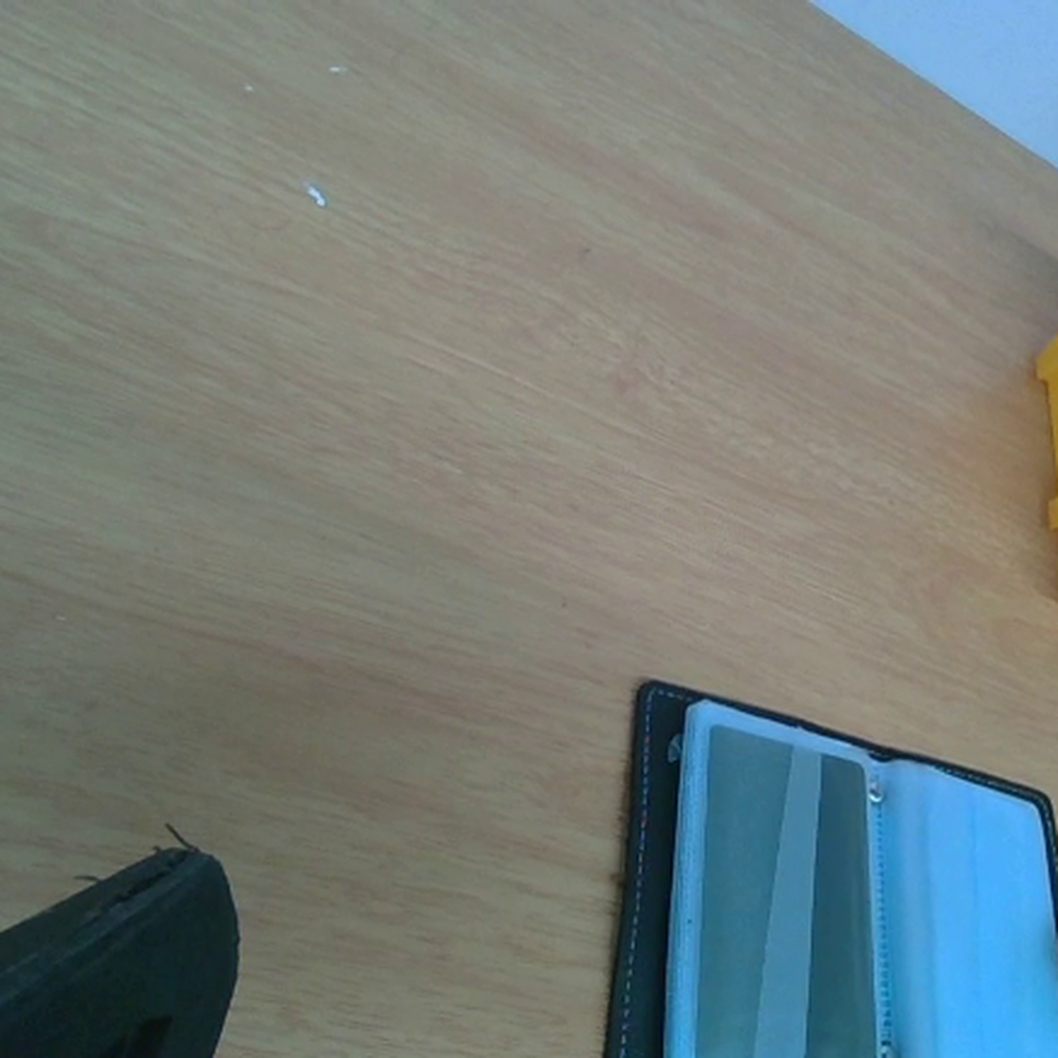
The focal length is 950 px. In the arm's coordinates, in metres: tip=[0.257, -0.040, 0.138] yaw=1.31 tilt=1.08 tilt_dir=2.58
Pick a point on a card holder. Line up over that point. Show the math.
Card holder: at (848, 950)
Going straight down, the gripper lands at: (359, 1026)
Error right in the picture ≈ 0.121 m
Error up in the picture ≈ 0.025 m
Picture right, in the arm's axes = (cos(yaw), sin(yaw)) = (cos(1.31), sin(1.31)) = (0.258, 0.966)
Picture up, in the arm's axes = (-sin(yaw), cos(yaw)) = (-0.966, 0.258)
Move = error right × picture right + error up × picture up = 0.121 × (0.258, 0.966) + 0.025 × (-0.966, 0.258) = (0.007, 0.123) m
Goal = tip + move = (0.257, -0.040) + (0.007, 0.123) = (0.264, 0.083) m
Distance to move = √(0.007² + 0.123²) = 0.123 m
Lined up before the move (within 0.02 m)? 0.123 ≥ 0.02, so no
